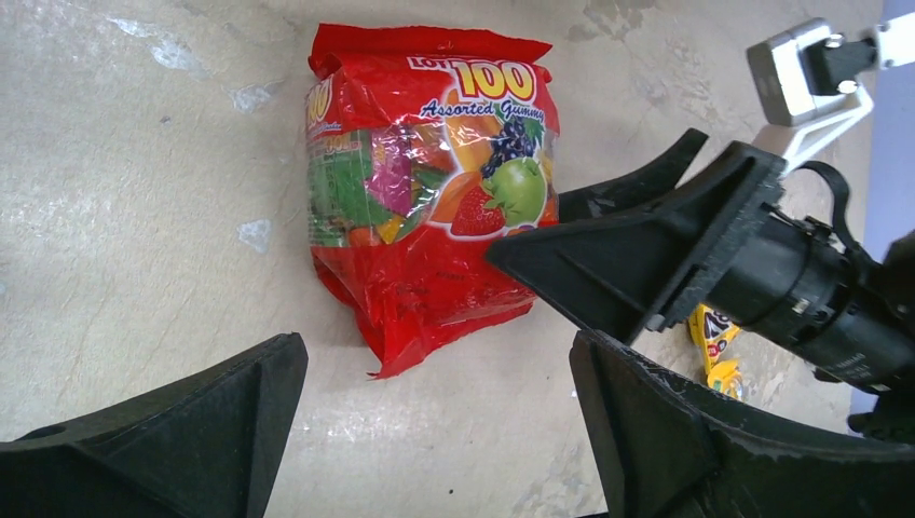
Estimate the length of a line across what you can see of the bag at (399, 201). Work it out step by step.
Physical size ≈ 12.6 cm
Endpoints: (311, 200), (556, 203)
Apparent size = √((556 − 311)² + (203 − 200)²) = 245 px
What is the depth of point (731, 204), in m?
0.179
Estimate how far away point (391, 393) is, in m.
0.279
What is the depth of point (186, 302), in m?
0.222
